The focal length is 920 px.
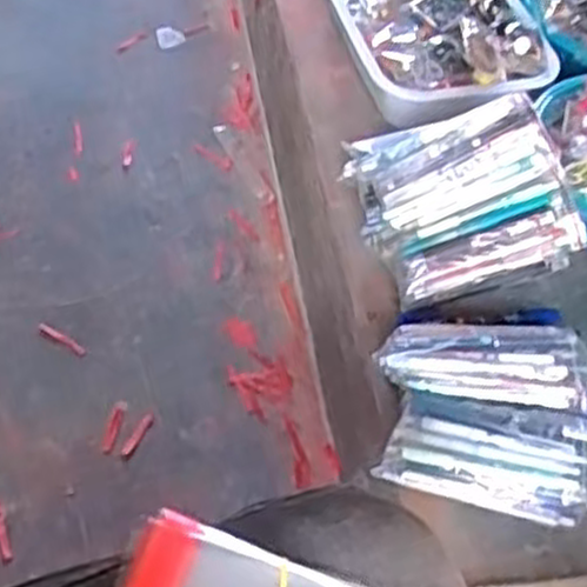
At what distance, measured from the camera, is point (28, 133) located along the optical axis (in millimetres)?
1152

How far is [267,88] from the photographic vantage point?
114.1cm

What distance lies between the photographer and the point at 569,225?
0.81 metres

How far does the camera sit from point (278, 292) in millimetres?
1072

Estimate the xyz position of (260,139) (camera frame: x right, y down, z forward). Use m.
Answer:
(-0.044, -0.205, 1.204)

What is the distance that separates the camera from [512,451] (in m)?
0.72

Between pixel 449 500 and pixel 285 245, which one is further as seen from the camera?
pixel 285 245

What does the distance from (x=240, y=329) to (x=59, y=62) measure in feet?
1.64

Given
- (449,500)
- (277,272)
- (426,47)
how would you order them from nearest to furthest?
(449,500) < (426,47) < (277,272)

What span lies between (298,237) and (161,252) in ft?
0.60

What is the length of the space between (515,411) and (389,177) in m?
0.23

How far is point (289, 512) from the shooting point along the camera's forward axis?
0.43m

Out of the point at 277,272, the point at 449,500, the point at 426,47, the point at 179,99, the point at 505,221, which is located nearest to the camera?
the point at 449,500

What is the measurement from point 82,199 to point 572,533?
26.44 inches

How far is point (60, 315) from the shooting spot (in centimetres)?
102.9

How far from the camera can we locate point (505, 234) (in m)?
0.80

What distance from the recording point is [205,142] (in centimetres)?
120.1

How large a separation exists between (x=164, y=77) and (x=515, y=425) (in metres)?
0.75

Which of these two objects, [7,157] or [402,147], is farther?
[7,157]

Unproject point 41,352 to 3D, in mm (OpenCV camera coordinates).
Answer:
(-275, 63, 995)

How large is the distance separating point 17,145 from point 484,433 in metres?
0.71

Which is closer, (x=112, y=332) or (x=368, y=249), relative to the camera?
(x=368, y=249)

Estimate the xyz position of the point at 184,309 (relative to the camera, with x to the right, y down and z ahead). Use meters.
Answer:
(-0.126, 0.018, 1.051)
